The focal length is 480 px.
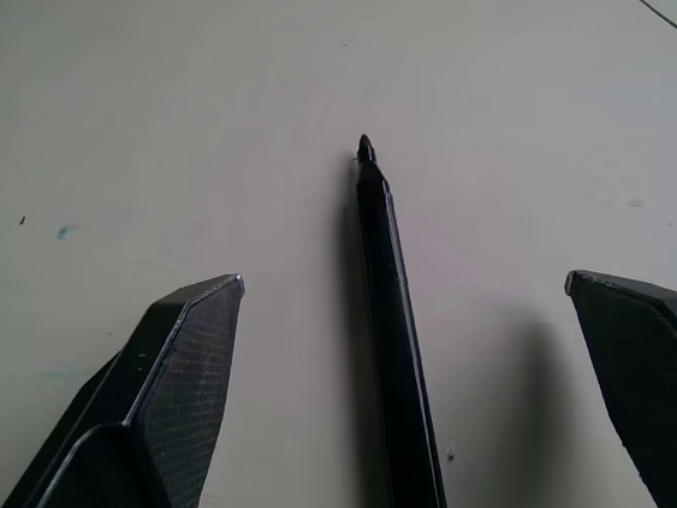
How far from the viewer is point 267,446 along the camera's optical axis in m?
0.092

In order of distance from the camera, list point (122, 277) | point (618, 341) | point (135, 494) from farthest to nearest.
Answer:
point (122, 277)
point (618, 341)
point (135, 494)

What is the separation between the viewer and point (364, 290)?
11.5 centimetres

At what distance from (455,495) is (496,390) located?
2.3cm

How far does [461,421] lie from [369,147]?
0.078 m

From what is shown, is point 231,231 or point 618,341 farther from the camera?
point 231,231

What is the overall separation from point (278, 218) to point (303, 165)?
0.067 ft

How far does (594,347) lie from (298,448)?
6.0 centimetres

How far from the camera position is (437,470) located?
0.262ft

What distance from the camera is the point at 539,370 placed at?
102 millimetres

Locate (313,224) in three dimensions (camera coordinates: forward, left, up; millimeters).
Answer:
(126, 7, 8)

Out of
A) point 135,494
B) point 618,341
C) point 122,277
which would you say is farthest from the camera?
point 122,277

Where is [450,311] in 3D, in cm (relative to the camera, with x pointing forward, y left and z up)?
(11.0, -2.6, -1.3)

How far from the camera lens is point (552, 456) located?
91 millimetres

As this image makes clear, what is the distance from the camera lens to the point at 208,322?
0.080 m

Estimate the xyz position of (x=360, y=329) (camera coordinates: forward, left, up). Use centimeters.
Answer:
(10.9, -0.5, -1.7)

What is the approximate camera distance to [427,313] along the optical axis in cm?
11.0

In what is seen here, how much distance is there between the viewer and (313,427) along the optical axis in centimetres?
9.5

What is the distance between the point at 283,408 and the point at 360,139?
0.275ft

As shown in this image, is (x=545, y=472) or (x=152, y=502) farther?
(x=545, y=472)

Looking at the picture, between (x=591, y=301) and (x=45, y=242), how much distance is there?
12.8 centimetres

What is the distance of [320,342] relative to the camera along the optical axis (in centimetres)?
10.6

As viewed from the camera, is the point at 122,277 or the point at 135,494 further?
the point at 122,277
